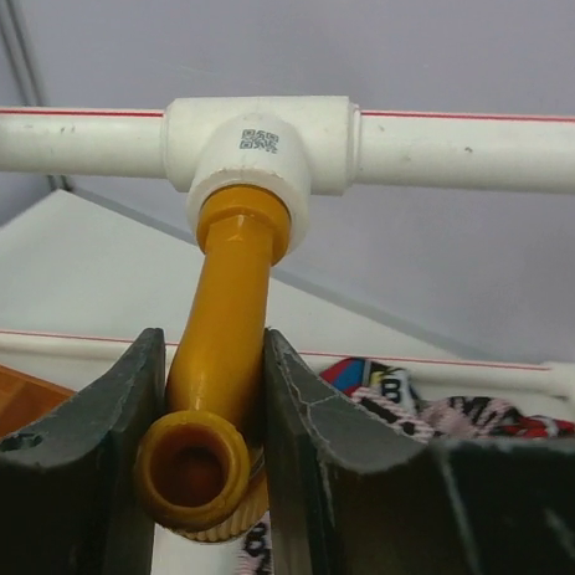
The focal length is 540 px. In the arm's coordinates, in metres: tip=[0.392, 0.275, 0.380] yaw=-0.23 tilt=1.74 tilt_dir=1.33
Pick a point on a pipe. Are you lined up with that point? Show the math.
Pipe: at (524, 153)
Spot straight below the gripper: (211, 339)
Offset right in the image ≈ 0.100 m
Offset up in the image ≈ 0.051 m
Image right, in the arm's axes = (cos(yaw), sin(yaw)) = (cos(-0.23), sin(-0.23)) = (0.974, -0.228)
Image up, in the arm's axes = (-sin(yaw), cos(yaw)) = (0.228, 0.974)
Move = offset right × image right + offset up × image up = 0.100 × (0.974, -0.228) + 0.051 × (0.228, 0.974) = (0.109, 0.027) m
Target = tip + move = (0.392, 0.275) + (0.109, 0.027) = (0.501, 0.302) m
Length of the move = √(0.109² + 0.027²) = 0.112 m
Lined up (within 0.02 m)? 0.112 ≥ 0.02, so no
